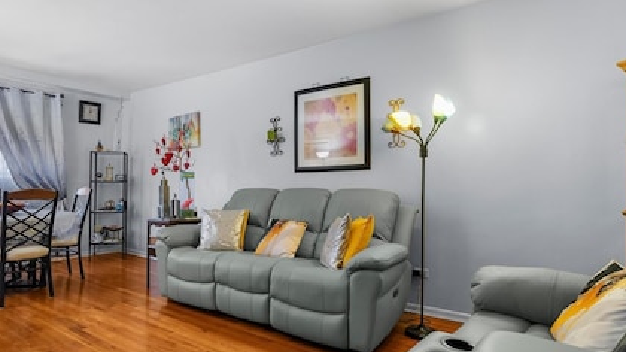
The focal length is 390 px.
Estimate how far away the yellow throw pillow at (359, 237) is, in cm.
280.3
